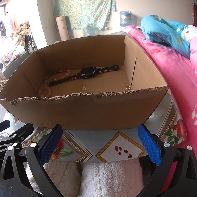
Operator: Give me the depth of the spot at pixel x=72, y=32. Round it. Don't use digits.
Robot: one hundred sixty-four centimetres
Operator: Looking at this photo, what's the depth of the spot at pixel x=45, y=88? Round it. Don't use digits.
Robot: twenty-eight centimetres
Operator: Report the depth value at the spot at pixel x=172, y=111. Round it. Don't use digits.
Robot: seventeen centimetres
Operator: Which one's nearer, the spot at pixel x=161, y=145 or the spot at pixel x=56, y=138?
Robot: the spot at pixel x=161, y=145
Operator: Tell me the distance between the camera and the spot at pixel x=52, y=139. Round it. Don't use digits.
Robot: eight centimetres
